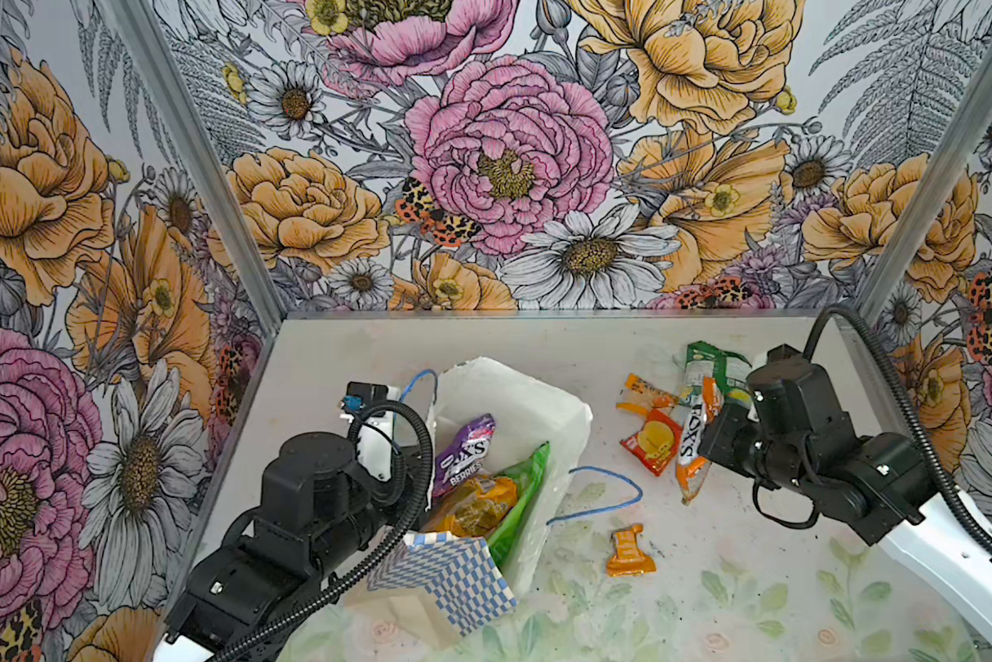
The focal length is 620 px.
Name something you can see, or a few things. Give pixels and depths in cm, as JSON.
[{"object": "small orange snack packet", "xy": [626, 558], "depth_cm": 90.5}, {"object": "yellow mango candy bag", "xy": [482, 502], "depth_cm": 83.9}, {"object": "purple candy bag", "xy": [463, 455], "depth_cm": 86.8}, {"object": "green Lays chips bag", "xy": [529, 475], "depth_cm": 84.1}]
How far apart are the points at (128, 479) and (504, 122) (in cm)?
73.7
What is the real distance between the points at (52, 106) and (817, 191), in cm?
109.4
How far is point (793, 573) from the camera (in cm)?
90.2
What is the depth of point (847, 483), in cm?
49.9
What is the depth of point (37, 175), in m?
0.678
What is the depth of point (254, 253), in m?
1.127
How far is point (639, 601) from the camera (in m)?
0.876
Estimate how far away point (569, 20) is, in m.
0.860
